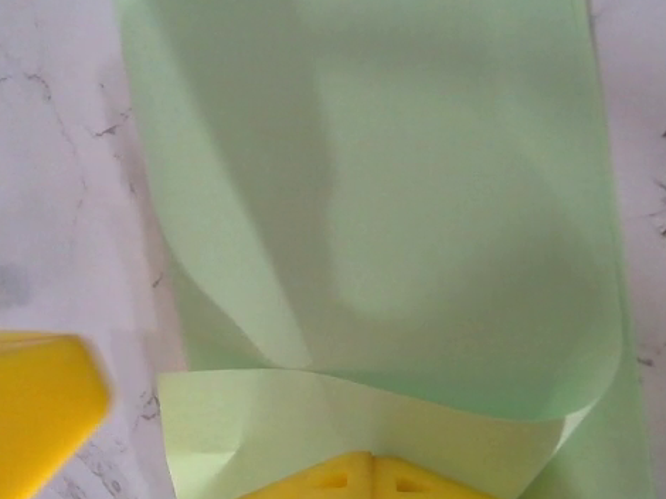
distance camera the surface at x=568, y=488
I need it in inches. 2.7 inches.
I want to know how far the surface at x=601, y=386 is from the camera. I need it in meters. 0.064 meters.
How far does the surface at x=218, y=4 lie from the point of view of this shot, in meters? 0.104 meters.
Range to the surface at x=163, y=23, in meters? 0.118 meters.
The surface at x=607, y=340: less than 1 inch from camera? Nope.
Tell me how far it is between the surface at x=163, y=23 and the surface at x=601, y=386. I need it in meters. 0.106 meters.
